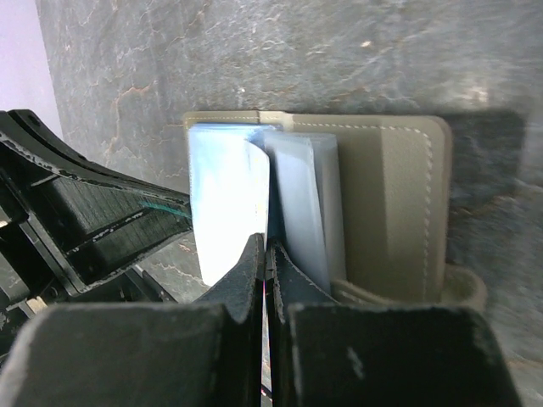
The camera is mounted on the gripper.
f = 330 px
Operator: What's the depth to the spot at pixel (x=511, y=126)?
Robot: 9 cm
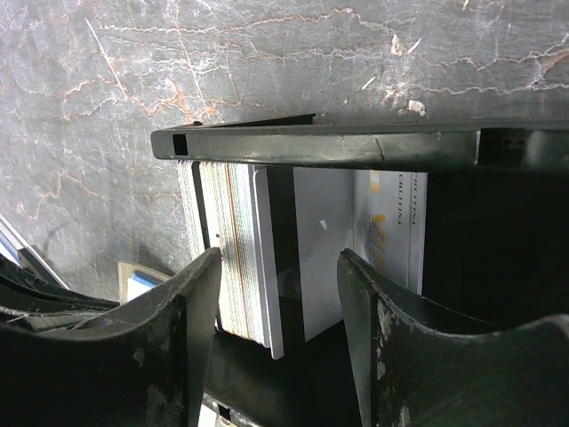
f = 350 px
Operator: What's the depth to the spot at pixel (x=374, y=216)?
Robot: 16 cm
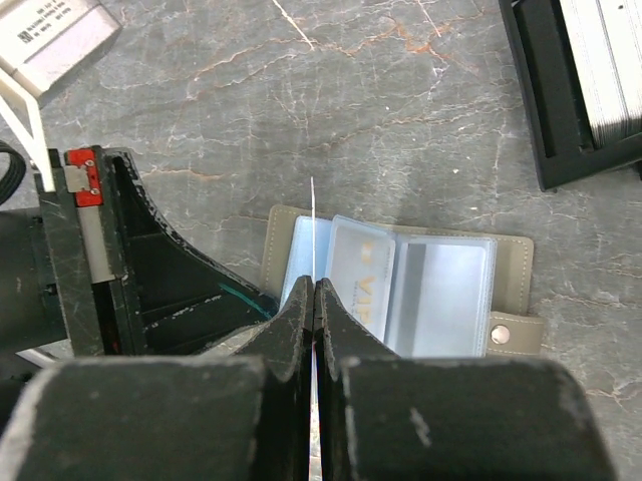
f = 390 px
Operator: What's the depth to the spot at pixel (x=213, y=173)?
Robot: 30 cm
